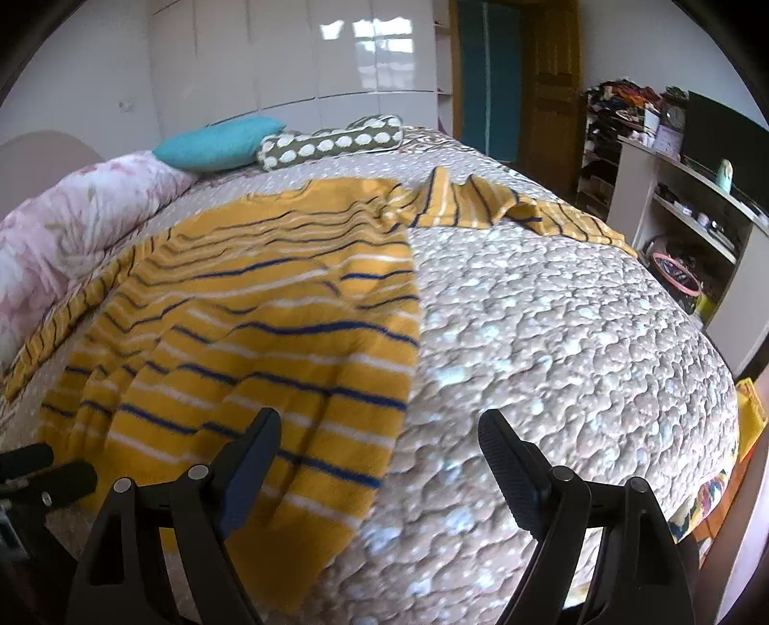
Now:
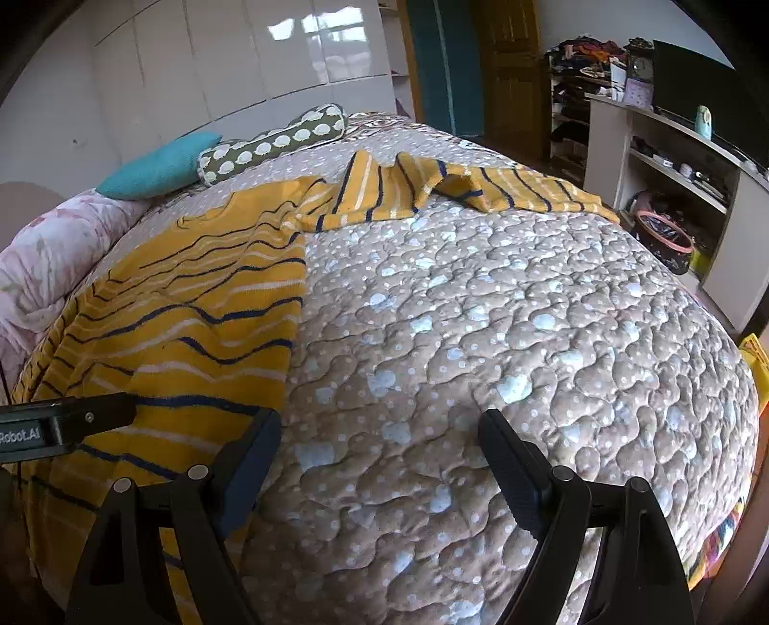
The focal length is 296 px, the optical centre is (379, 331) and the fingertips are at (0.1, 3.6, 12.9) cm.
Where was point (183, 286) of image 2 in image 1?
[286, 248]
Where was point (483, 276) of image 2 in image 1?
[544, 278]
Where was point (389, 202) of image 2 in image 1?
[466, 213]
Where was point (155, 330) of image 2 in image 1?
[274, 276]
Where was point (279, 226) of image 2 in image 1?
[380, 215]
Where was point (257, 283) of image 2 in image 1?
[375, 255]
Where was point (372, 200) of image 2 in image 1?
[452, 209]
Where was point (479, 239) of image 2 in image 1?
[538, 254]
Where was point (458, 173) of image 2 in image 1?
[526, 202]
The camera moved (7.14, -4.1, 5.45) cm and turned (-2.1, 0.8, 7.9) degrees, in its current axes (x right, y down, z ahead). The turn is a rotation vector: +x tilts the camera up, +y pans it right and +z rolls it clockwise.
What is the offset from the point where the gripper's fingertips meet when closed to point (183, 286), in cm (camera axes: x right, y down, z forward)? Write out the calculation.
In image 1: (286, 248)
Lens distortion: too large to triangulate
Depth by eye ~ 23.0 cm
Right of the camera ~ -18.3 cm
Down from the camera ~ -4.1 cm
From the fingertips = (right, down, depth) - fingertips = (-18.3, -4.1, 23.0) - (0.1, 3.6, 12.9) = (-18.4, -7.7, 10.1) cm
Would the fingertips close on that exact spot? no
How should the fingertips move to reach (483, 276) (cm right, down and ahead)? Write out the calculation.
In image 1: (544, 278)
Lens distortion: too large to triangulate
Depth by eye ~ 18.6 cm
Right of the camera ~ 6.9 cm
Down from the camera ~ -3.6 cm
From the fingertips = (right, down, depth) - fingertips = (6.9, -3.6, 18.6) - (0.1, 3.6, 12.9) = (6.8, -7.2, 5.7) cm
Would the fingertips close on that exact spot? no
